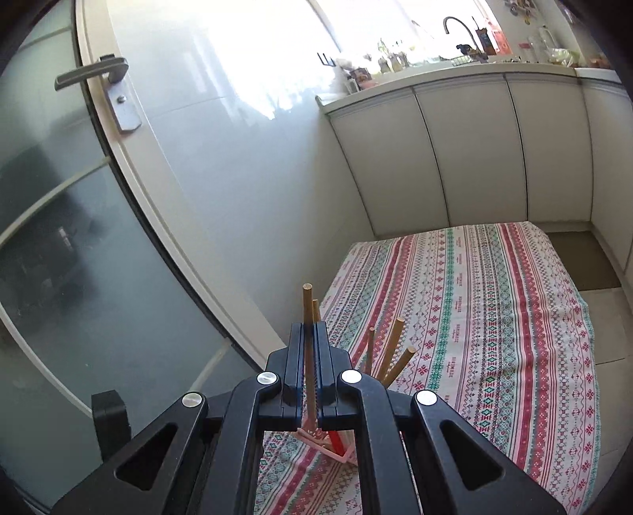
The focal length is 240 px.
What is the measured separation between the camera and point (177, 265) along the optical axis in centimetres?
32.4

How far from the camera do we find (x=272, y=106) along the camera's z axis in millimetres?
669

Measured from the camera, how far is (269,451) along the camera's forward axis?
1.035 ft

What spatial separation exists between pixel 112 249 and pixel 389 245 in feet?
2.147

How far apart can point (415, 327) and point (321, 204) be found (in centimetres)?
58.5

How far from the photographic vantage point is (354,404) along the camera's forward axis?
0.070 m

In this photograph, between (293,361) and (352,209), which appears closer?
(293,361)

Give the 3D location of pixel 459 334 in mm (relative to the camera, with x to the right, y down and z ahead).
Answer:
(263, 118, 354)

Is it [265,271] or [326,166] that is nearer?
[265,271]

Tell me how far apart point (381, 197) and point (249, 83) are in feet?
2.516

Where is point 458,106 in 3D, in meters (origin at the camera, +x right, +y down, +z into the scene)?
(0.565, -0.610, 0.638)

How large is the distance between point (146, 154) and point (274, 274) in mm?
456

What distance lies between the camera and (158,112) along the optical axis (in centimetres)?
37.9

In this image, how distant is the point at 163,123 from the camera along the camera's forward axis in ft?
1.291

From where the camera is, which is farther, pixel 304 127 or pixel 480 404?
pixel 304 127

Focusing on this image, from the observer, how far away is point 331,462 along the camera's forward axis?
0.884 ft

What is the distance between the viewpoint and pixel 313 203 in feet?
2.705
